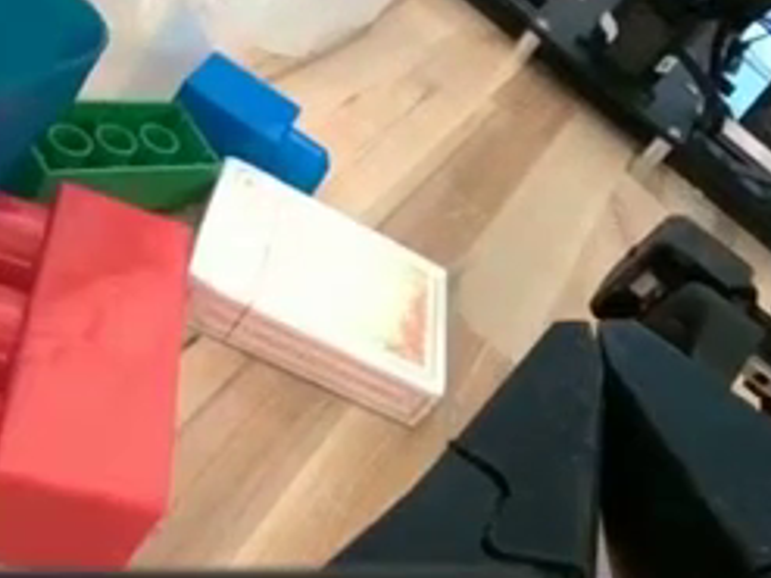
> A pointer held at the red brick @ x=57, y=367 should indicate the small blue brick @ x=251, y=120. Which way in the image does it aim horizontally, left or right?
right
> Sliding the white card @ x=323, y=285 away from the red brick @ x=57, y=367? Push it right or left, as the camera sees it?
right
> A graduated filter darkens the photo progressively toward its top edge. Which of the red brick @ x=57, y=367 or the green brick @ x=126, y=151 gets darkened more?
the green brick
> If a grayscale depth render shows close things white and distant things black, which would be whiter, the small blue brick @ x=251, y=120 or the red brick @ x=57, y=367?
the red brick
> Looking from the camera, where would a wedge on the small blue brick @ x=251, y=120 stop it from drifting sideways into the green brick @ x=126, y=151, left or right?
left
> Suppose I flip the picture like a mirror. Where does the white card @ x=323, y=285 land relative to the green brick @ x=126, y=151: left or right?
left
